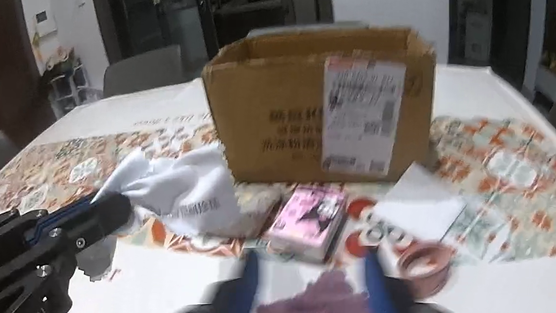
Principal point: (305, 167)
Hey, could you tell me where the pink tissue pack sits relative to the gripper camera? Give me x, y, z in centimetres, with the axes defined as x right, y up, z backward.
(-0.5, -4.3, -25.7)
